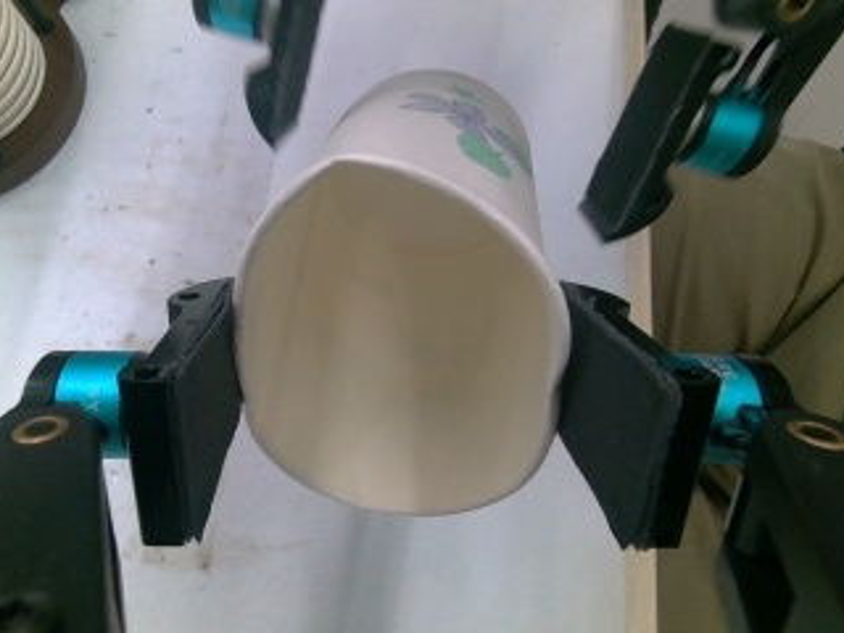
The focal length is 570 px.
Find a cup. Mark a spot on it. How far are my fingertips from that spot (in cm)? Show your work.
Where the fingertips would meet: at (389, 354), depth ≈ 11.4 cm
Cup: at (447, 415), depth ≈ 10.2 cm
Forward = object depth − fingertip depth = 10.2 − 11.4 = -1.2 cm
Right of the fingertips ≈ 0.9 cm
Down from the fingertips ≈ 1.0 cm
Distance = √(forward² + right² + down²) = √((-1.2)² + 0.9² + 1.0²) = 1.8 cm
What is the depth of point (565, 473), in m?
0.20
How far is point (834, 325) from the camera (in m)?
0.29
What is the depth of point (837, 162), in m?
0.32
